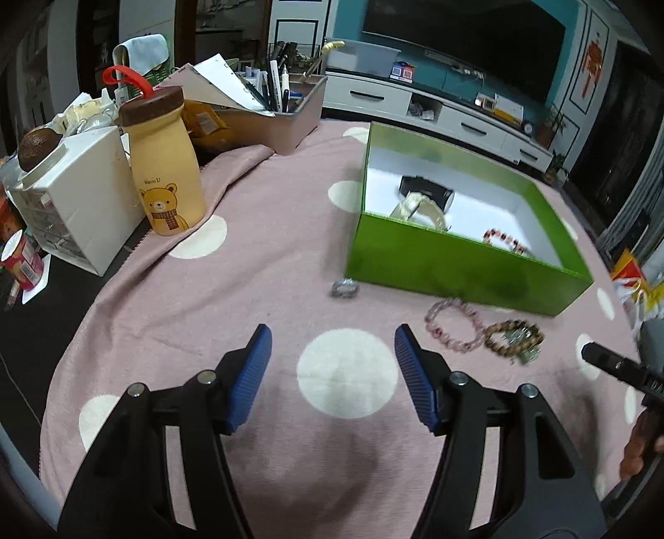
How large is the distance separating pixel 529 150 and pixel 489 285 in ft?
7.294

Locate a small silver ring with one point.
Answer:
[345,287]

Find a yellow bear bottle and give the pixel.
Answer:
[164,164]

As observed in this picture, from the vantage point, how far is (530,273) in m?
0.175

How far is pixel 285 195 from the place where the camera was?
0.933 feet

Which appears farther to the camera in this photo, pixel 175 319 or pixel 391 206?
pixel 391 206

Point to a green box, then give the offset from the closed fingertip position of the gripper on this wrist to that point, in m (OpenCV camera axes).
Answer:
(465, 265), offset (0.107, -0.032, 0.054)

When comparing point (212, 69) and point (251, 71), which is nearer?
point (212, 69)

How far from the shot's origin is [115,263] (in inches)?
7.61

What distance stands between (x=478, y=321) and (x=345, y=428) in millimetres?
152

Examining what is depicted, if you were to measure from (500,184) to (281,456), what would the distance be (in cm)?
42.4

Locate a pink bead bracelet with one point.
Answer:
[455, 324]

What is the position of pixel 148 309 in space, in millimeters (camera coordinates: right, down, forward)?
(-152, 39, 170)

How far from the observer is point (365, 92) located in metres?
1.439

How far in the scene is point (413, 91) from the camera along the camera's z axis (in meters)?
1.388

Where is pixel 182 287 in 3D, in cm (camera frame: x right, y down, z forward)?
(-12.6, 2.1, 18.9)

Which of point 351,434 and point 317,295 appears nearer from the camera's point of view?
point 351,434

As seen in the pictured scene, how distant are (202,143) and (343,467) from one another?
0.384 meters

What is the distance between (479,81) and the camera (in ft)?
4.635

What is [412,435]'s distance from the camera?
5.53 inches

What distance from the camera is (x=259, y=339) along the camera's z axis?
0.104 meters
